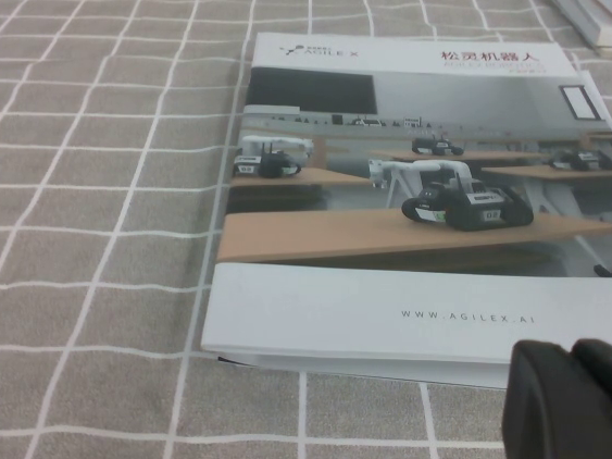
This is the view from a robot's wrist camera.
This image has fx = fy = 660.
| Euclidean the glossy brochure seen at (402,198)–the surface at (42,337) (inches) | 6.7 |
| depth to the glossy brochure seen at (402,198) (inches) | 12.1 |
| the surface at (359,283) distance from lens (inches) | 10.6 |
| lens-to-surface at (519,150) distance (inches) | 13.4 |
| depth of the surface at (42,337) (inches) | 11.1 |
